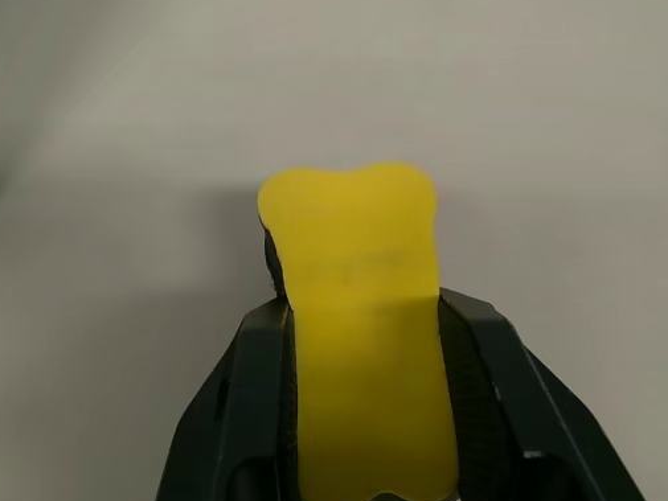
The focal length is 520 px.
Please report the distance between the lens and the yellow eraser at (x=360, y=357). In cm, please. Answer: The depth is 8.7 cm.
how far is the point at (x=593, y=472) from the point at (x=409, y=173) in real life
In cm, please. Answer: That's roughly 6.3 cm.
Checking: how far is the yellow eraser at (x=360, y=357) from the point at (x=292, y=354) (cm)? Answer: Around 1.2 cm.
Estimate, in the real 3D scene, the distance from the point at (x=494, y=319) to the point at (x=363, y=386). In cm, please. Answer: I'd say 2.4 cm.
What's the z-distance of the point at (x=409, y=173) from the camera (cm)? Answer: That's 10.5 cm.
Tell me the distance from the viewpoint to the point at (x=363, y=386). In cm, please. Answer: The point at (x=363, y=386) sits about 8.6 cm away.
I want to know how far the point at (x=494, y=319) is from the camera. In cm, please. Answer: About 8.2 cm from the camera.
